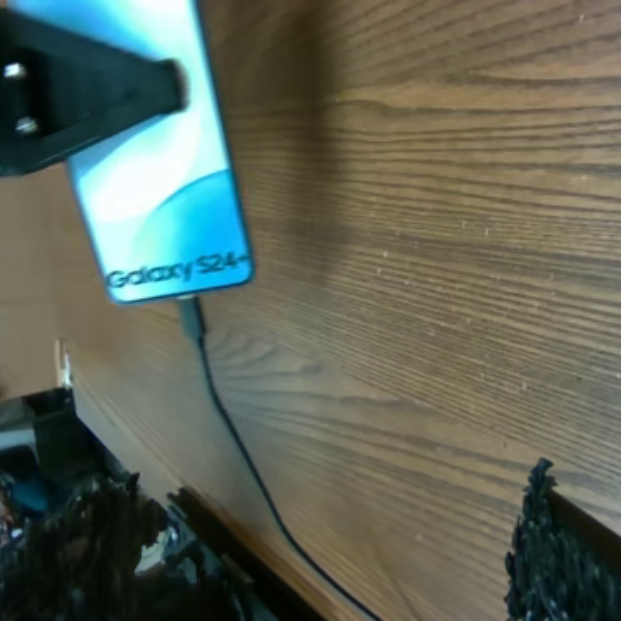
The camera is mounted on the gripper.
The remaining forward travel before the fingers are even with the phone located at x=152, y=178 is 183 mm.
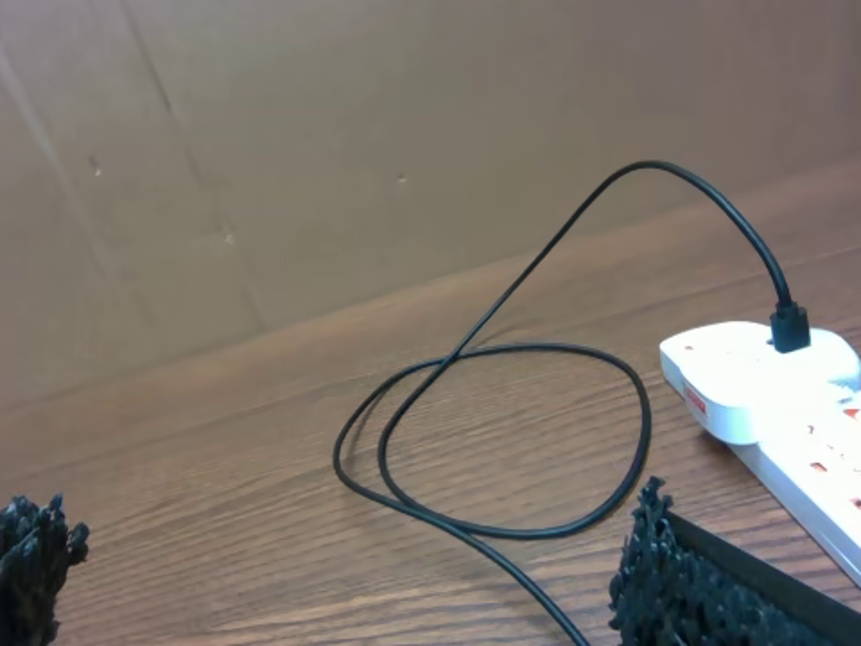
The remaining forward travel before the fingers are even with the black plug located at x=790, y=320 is 174 mm.
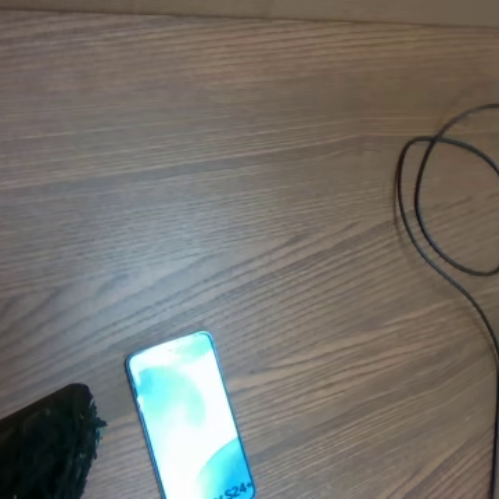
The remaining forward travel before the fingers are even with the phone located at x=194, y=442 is 207 mm.
